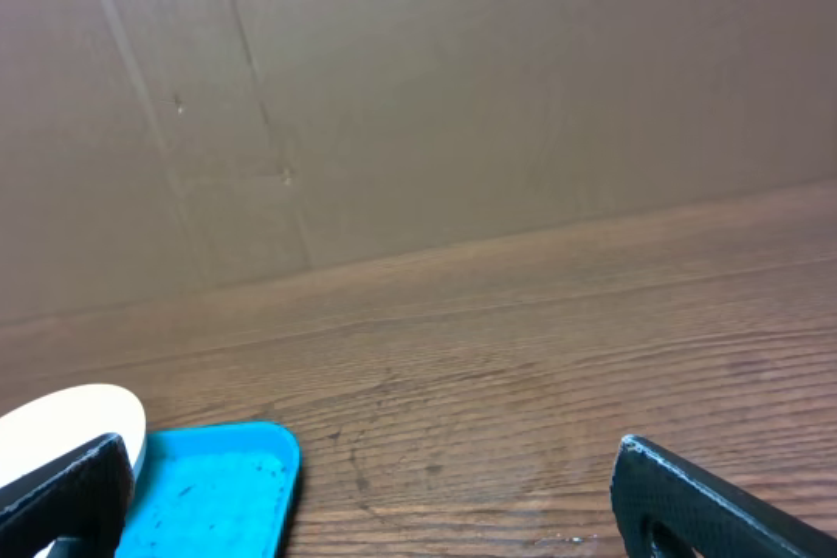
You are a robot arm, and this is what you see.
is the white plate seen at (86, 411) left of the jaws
yes
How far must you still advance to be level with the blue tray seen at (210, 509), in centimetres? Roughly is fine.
16 centimetres along the approach axis.
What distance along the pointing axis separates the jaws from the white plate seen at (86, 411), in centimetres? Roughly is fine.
About 26 centimetres, forward only.
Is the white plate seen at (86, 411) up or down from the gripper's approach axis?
Move down.
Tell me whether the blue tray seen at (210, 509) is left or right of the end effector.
Left.
